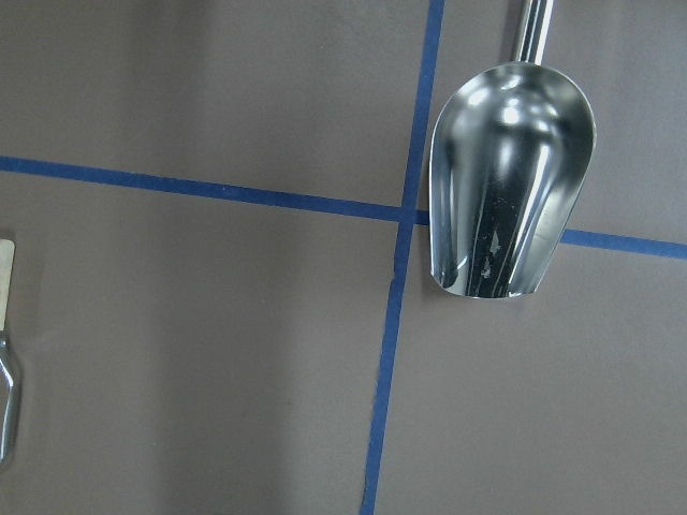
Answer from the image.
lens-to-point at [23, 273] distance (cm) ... 34.0
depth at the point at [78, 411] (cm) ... 34.3
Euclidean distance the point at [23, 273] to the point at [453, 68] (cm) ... 32.6
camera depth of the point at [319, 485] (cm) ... 34.6
